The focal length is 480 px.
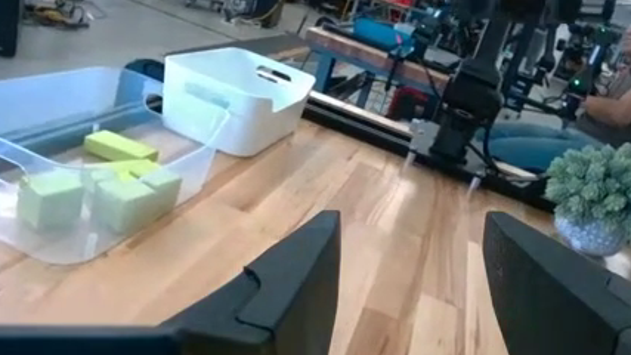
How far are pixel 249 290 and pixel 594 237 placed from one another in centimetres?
61.8

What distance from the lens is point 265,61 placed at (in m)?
0.73

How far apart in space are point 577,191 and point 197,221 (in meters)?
0.44

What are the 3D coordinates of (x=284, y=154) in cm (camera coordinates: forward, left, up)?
(62.4, 3.8, 3.0)

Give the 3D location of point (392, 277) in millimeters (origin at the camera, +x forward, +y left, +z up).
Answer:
(438, -71, -91)

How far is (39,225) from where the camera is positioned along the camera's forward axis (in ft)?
1.09

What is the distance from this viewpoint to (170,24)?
4622mm

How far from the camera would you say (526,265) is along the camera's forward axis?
0.266 feet

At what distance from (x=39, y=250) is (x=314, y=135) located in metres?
0.43

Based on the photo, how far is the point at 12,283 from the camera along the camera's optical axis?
0.32 metres

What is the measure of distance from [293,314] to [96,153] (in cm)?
46.8

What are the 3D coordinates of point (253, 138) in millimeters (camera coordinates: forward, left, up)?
(575, 71, 47)

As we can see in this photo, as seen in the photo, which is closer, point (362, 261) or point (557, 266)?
point (557, 266)

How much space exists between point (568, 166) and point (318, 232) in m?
0.59

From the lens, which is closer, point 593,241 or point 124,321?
point 124,321

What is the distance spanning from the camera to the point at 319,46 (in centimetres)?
180.5

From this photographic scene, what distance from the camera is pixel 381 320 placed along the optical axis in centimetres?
38.1

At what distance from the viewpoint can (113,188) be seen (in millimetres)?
340

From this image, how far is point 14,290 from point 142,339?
332 mm

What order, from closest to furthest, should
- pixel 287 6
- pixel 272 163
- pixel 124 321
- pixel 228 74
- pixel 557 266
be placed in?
pixel 557 266, pixel 124 321, pixel 272 163, pixel 228 74, pixel 287 6

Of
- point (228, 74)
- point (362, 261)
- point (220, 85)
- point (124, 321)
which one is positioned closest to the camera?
point (124, 321)

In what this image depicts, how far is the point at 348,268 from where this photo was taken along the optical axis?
433 mm

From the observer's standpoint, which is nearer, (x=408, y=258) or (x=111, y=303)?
(x=111, y=303)
